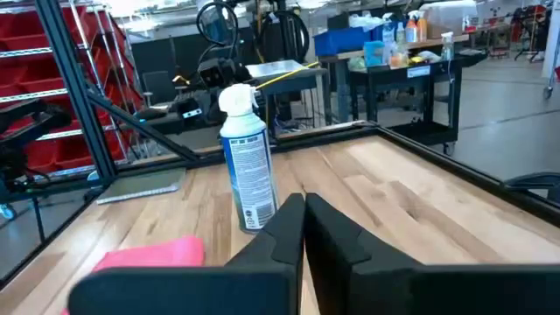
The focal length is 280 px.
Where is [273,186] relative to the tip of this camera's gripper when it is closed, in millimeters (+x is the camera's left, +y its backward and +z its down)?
(19, -320, 26)

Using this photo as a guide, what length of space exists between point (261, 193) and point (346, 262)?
34.7 centimetres

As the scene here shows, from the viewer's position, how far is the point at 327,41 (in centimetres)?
254.2

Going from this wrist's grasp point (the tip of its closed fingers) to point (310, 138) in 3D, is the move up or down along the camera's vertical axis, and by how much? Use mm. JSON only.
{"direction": "up", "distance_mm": 71}

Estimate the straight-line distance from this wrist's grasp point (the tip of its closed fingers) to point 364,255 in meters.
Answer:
0.05

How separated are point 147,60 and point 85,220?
13.006 ft

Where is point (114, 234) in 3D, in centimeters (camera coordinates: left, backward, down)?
(28.4, -48.5, 13.3)

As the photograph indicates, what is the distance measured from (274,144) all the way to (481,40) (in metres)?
5.45

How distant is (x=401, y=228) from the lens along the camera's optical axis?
1.275 ft

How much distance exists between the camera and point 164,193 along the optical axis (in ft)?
2.03

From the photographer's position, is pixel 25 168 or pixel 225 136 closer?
pixel 225 136

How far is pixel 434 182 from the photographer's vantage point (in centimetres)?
49.5

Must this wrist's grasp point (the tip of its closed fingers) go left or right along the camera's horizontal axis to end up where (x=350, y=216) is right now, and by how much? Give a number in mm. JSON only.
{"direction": "right", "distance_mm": 99}

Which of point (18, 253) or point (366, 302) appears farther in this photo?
point (18, 253)

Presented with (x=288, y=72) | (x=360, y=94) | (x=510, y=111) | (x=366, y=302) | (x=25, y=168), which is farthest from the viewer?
(x=510, y=111)

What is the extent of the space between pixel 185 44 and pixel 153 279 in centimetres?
444.4

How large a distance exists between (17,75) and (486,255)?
317.0 cm

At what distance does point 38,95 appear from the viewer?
2.34 m

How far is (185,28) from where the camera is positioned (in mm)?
3913

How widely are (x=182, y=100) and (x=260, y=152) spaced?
280 millimetres

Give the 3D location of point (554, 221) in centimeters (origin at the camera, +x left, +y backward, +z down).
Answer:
(-34.2, -34.9, 8.0)

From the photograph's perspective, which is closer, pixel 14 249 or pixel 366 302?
pixel 366 302

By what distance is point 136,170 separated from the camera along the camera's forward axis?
75.4cm

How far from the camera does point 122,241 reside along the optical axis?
0.46 meters

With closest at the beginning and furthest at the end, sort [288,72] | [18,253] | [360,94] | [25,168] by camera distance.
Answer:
[18,253]
[25,168]
[288,72]
[360,94]

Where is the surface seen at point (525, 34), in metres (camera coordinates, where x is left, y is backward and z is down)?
(-3.947, -4.499, -1.963)

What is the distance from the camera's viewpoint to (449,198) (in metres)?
0.44
